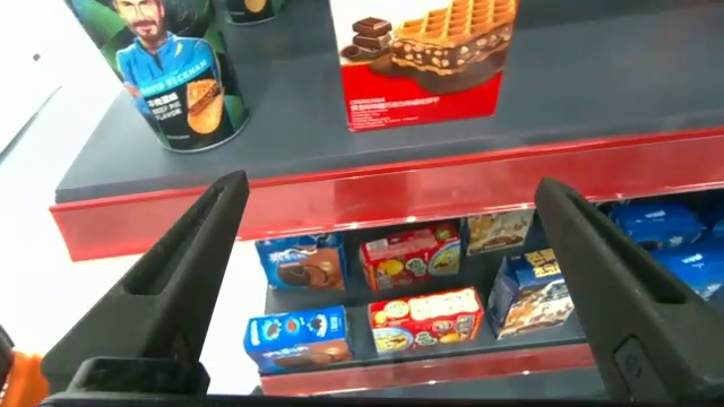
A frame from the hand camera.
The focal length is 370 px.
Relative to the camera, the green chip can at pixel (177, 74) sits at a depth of twenty-one centimetres.
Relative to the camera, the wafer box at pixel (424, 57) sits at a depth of twenty centimetres.
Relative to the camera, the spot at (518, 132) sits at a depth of twenty-two centimetres.
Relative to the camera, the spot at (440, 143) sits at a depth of twenty-two centimetres.
